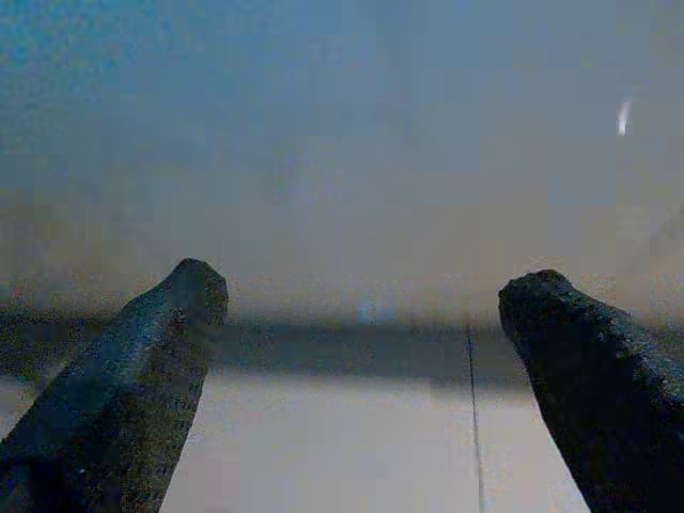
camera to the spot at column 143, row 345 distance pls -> 0.066 m
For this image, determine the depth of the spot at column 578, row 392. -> 0.074 m
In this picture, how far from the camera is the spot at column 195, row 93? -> 0.316 m
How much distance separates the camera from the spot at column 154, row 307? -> 0.075 m
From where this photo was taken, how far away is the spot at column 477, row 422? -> 0.660 m
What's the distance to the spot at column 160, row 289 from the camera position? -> 0.082 m
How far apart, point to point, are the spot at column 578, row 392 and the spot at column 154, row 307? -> 0.076 m
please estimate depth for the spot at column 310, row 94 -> 0.306 m
